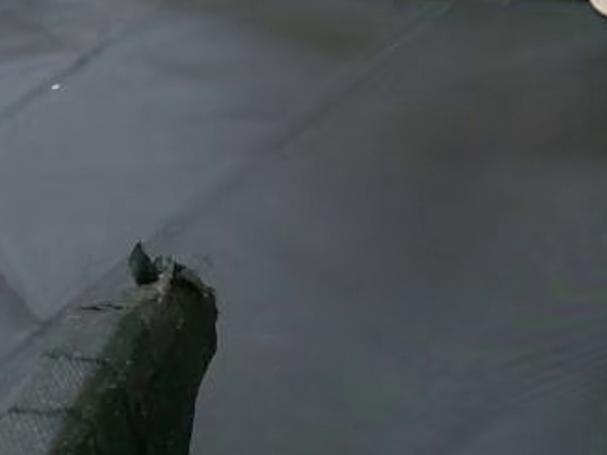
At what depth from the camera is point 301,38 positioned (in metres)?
0.388

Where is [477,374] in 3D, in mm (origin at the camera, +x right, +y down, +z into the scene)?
(48, 40, 205)

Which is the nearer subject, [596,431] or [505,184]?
[596,431]

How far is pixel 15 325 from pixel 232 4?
23.1 centimetres

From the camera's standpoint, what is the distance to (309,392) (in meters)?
0.224

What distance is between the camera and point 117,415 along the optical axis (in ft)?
0.256

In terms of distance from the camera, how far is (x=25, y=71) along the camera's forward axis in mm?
491

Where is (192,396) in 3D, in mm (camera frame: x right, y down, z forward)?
(-14, 21, 100)

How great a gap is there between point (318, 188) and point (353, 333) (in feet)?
0.251

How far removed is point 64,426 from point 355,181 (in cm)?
22.2

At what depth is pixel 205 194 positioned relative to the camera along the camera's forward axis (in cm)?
32.0

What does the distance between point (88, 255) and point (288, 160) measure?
0.292ft

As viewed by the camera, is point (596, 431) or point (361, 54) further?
point (361, 54)

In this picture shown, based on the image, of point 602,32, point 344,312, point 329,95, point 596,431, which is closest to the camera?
point 596,431

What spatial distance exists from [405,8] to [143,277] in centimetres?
30.0

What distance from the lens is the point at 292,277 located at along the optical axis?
0.263 metres

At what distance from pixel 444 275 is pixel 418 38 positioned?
15.1cm

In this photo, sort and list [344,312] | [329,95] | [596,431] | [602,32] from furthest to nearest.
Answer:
[329,95] > [602,32] > [344,312] > [596,431]

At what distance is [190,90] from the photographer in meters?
0.392

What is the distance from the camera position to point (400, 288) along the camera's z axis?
0.239 m

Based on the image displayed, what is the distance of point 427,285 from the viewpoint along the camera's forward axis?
235 millimetres

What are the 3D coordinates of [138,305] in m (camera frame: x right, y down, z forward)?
(-0.019, 0.009, 0.092)

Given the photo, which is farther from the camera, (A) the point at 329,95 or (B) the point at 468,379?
(A) the point at 329,95
